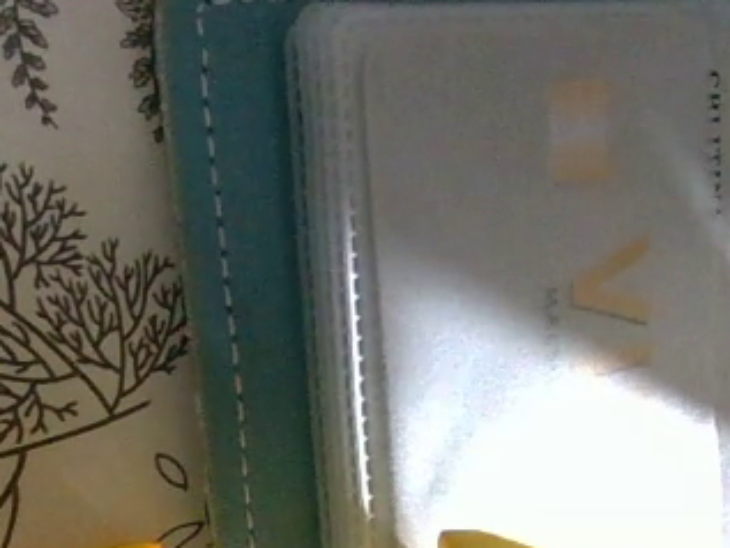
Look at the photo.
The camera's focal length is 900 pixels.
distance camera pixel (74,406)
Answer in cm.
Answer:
~8.8 centimetres
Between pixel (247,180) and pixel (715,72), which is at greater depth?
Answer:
pixel (715,72)
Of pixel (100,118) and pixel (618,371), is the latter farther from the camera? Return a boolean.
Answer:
true
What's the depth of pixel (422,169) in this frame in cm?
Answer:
~9.3 centimetres
